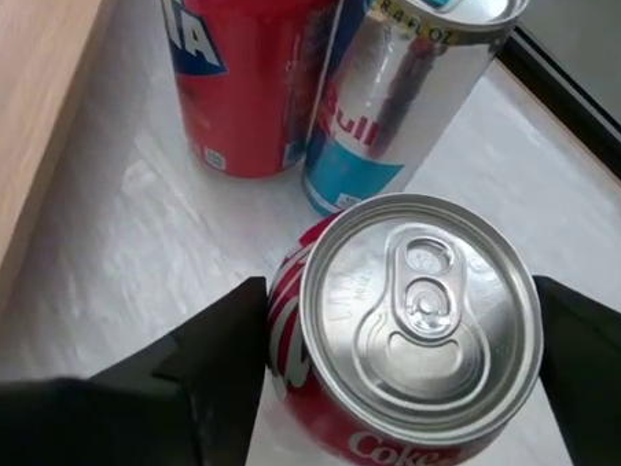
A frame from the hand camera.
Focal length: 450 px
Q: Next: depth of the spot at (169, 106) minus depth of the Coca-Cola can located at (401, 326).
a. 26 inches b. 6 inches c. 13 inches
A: b
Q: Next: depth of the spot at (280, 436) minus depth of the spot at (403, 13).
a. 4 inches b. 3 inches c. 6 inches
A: b
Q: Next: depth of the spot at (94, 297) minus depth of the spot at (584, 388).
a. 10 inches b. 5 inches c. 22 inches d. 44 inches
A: b
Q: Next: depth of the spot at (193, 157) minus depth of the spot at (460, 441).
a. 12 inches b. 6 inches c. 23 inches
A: b
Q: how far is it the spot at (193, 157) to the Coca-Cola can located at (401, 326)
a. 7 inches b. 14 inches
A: a
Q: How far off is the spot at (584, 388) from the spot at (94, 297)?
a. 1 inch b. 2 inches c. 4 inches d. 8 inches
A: d
